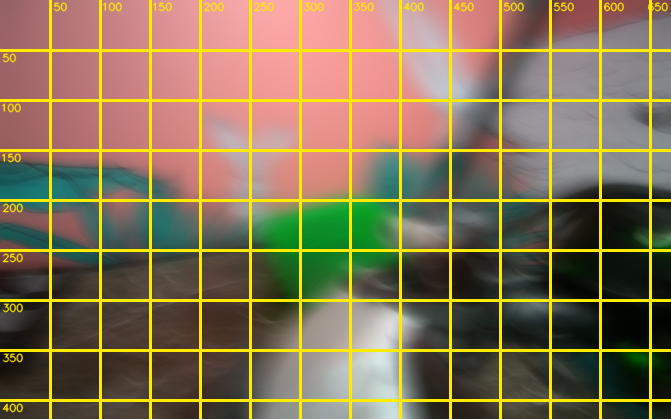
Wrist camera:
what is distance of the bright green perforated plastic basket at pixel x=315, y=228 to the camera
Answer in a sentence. The camera's distance to the bright green perforated plastic basket at pixel x=315, y=228 comes out to 63.9 cm.
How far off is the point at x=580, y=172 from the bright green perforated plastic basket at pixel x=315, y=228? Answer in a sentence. The distance of the bright green perforated plastic basket at pixel x=315, y=228 from the point at x=580, y=172 is about 65.1 cm.
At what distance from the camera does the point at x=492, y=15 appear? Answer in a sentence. The distance between the lens and the point at x=492, y=15 is 59.8 cm.
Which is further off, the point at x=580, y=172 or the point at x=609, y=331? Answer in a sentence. Looking at the point at x=580, y=172 and the point at x=609, y=331, the one further back is the point at x=580, y=172.
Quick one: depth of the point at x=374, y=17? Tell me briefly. The depth at the point at x=374, y=17 is 49.2 cm.
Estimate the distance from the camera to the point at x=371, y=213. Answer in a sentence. Looking through the camera, the point at x=371, y=213 is about 72.5 cm away.
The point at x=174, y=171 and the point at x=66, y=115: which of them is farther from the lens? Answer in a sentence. Between the point at x=174, y=171 and the point at x=66, y=115, the one lying at greater depth is the point at x=174, y=171.
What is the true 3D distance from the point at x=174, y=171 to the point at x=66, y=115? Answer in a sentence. In the real scene, the point at x=174, y=171 and the point at x=66, y=115 are separated by 15.9 cm, point to point.
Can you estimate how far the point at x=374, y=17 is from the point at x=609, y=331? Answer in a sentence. The distance of the point at x=609, y=331 from the point at x=374, y=17 is about 56.4 cm.
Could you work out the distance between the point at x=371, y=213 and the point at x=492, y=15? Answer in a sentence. The actual distance between the point at x=371, y=213 and the point at x=492, y=15 is close to 57.1 cm.
